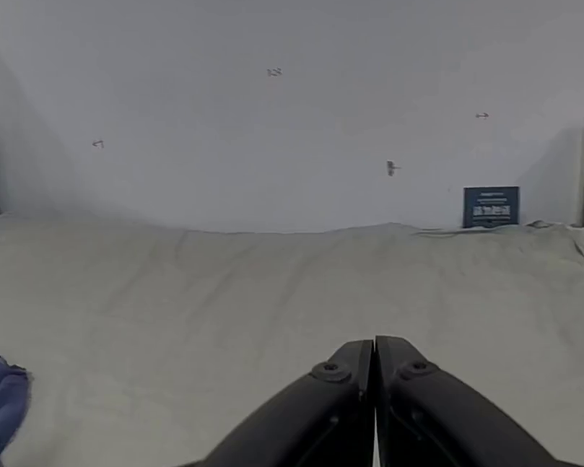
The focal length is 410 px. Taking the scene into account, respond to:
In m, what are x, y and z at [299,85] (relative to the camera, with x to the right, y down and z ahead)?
(0.014, -0.426, 1.141)

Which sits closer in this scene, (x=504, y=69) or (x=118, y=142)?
(x=504, y=69)

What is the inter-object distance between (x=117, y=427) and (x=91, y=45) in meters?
1.237

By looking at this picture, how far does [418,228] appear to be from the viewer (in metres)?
1.149

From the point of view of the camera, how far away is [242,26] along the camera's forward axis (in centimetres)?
111.6

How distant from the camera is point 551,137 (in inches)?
40.91

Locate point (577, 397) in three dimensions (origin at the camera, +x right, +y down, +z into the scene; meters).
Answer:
(0.351, 0.233, 0.423)

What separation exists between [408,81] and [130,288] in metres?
0.902

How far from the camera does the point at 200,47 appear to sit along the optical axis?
1.160m

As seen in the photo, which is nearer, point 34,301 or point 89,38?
point 34,301

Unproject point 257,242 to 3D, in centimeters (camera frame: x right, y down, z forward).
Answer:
(-9.6, 2.5, 113.8)

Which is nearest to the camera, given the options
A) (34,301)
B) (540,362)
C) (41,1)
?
(540,362)

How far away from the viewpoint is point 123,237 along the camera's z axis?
3.885 ft

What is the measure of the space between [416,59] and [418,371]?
114.5 centimetres

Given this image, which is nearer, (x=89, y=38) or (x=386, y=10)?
(x=386, y=10)

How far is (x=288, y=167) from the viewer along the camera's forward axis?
122.4 cm

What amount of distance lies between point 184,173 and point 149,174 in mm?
131

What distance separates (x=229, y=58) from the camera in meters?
1.154

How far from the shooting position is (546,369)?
0.487 meters

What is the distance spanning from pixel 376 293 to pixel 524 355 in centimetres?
31.9

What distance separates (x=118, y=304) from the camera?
78.5 centimetres

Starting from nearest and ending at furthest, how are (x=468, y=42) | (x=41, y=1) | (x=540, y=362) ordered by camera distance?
(x=540, y=362)
(x=468, y=42)
(x=41, y=1)

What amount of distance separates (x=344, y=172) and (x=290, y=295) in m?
0.515
